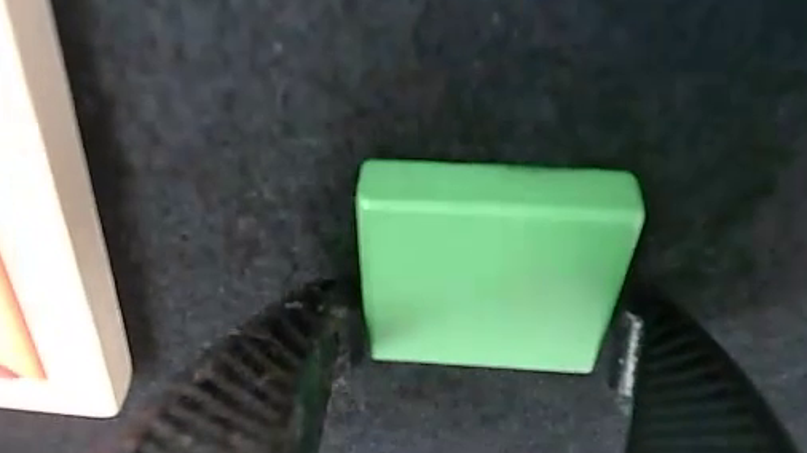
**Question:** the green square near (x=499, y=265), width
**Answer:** 4.1 centimetres

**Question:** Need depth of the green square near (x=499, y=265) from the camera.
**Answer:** 10.9 centimetres

